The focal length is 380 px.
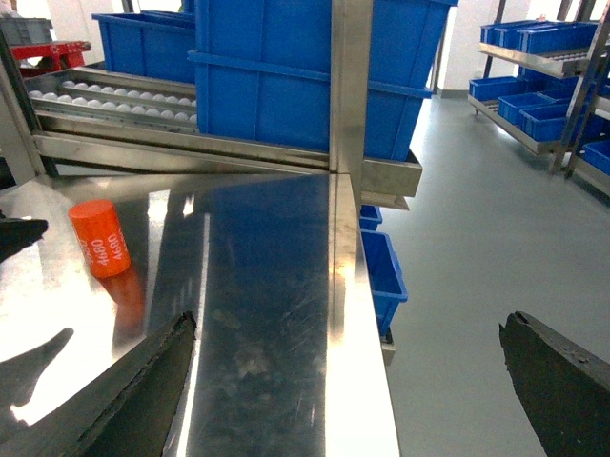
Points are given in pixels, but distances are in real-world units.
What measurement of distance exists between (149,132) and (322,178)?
36.2 centimetres

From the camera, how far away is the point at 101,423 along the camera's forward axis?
0.07 m

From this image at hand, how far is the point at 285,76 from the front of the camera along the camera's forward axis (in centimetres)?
73.5

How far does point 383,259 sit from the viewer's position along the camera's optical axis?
1303 mm

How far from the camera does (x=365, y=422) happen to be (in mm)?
293

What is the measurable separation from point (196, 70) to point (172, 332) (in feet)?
2.48

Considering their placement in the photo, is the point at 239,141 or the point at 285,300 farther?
the point at 239,141

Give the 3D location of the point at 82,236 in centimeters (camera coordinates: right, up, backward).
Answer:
(-26.0, -0.2, -42.4)

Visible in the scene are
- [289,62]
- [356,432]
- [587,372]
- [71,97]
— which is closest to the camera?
[587,372]

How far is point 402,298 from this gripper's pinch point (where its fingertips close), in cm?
99.5

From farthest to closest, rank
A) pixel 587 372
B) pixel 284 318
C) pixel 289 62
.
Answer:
pixel 289 62 → pixel 284 318 → pixel 587 372

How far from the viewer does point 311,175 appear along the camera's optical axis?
0.73m

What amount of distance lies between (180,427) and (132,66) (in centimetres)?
118.4

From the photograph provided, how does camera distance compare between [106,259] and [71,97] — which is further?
[71,97]

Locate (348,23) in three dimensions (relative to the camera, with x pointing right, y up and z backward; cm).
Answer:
(5.7, 34.0, -60.2)

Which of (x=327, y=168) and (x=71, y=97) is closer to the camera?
(x=327, y=168)

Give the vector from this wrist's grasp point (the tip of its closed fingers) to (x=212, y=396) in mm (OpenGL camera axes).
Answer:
(-92, -111, -211)

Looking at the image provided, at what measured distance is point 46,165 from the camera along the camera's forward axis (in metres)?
0.75

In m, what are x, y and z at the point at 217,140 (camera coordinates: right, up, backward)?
(-0.190, 0.191, -0.757)

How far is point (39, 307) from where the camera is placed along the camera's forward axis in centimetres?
40.4

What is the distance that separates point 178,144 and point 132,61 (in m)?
0.59

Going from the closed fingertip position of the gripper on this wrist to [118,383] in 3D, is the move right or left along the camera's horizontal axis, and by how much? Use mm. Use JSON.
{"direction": "left", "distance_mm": 47}

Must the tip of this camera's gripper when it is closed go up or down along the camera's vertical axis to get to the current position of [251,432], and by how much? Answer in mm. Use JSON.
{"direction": "down", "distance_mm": 127}

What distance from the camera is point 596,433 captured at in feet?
0.22

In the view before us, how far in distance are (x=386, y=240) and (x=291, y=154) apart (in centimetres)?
65.1

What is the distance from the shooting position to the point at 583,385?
7.0 cm

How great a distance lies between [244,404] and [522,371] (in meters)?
0.26
